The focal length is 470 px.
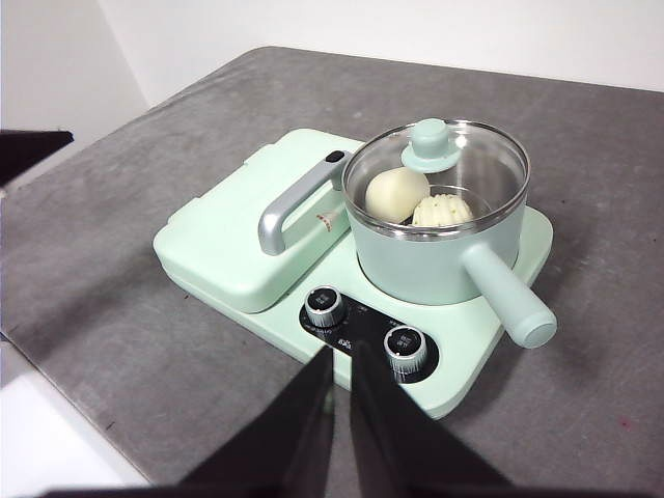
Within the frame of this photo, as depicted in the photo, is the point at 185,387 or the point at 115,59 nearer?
the point at 185,387

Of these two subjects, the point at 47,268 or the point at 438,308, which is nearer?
the point at 438,308

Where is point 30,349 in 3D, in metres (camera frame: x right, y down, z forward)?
(-0.353, 0.116, 0.536)

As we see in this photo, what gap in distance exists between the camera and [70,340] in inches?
21.06

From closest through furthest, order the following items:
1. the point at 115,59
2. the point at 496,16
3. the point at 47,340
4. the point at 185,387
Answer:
1. the point at 185,387
2. the point at 47,340
3. the point at 496,16
4. the point at 115,59

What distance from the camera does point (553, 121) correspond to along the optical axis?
673 mm

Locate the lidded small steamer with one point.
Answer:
(436, 223)

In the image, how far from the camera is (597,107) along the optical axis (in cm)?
68.0

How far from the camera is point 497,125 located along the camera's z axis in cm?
69.4

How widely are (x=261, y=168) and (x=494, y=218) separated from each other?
0.297m

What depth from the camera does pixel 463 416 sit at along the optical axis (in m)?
0.392

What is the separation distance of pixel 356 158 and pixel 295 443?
377 millimetres

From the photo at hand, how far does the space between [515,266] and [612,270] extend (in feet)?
0.405

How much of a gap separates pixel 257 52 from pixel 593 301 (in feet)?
3.022

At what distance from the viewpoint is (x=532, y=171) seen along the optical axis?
60.4 cm

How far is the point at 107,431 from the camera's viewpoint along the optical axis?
442 millimetres

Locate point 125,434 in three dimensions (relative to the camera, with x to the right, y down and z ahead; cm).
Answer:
(-20.0, 17.3, 43.6)

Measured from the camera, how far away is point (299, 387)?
0.097 metres
